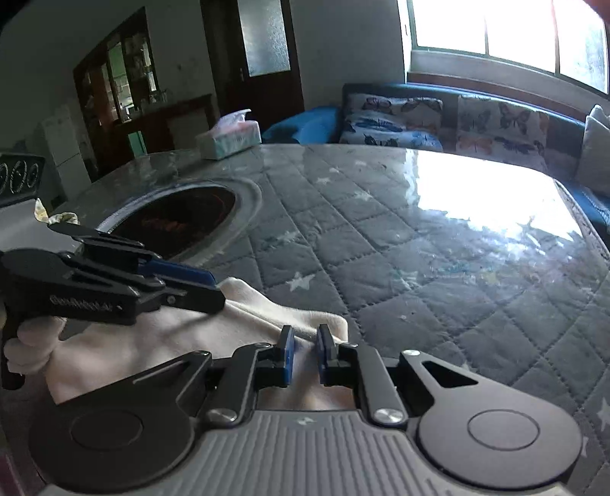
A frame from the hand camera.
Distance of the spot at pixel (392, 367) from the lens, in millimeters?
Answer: 84 mm from the camera.
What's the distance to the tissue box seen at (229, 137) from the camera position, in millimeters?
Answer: Maybe 548 mm.
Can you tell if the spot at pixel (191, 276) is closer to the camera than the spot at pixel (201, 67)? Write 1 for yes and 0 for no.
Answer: 1
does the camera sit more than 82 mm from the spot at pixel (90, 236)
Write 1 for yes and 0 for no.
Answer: 1
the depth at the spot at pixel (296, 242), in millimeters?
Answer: I'd estimate 283 mm.
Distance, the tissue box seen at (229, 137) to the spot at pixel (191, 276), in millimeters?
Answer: The distance is about 457 mm.
